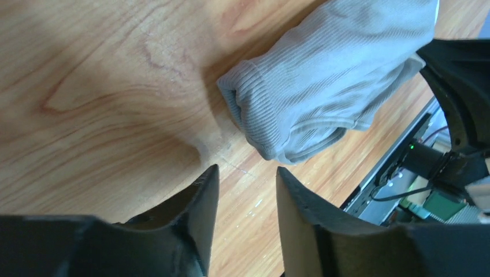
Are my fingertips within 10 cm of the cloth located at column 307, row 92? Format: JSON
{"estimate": true}
